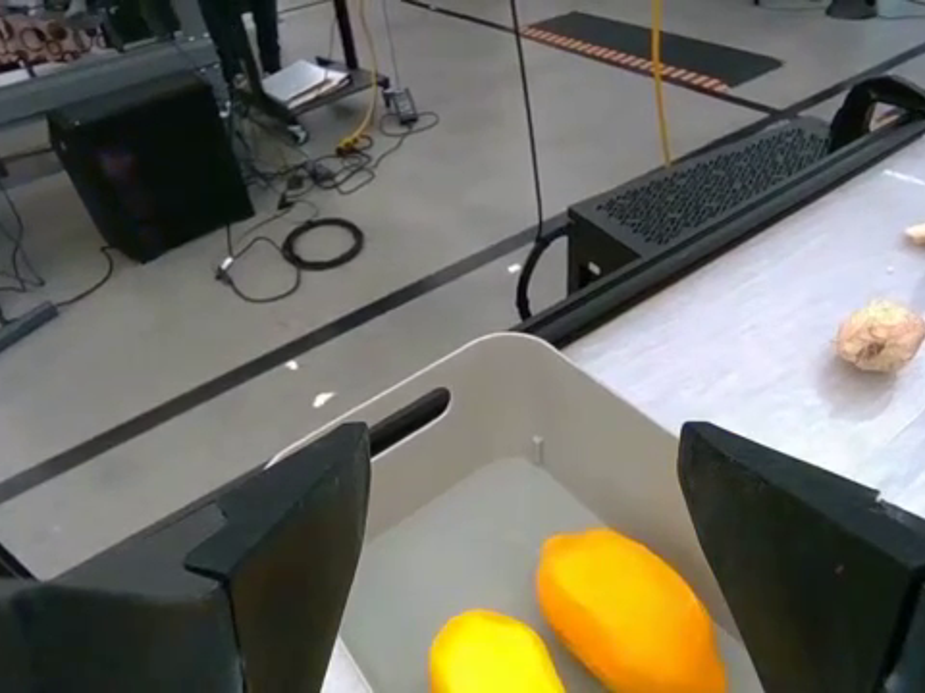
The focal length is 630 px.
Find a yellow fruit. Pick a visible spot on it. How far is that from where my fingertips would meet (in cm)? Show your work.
Where the fingertips would meet: pixel (525, 462), depth ≈ 11.0 cm
Yellow fruit: pixel (490, 657), depth ≈ 22.2 cm
Forward = object depth - fingertip depth = 22.2 - 11.0 = 11.2 cm
Right of the fingertips ≈ -0.2 cm
Down from the fingertips ≈ 8.9 cm
Distance = √(forward² + right² + down²) = √(11.2² + (-0.2)² + 8.9²) = 14.3 cm
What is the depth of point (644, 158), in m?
2.40
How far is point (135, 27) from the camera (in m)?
2.69
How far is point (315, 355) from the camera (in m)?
1.75
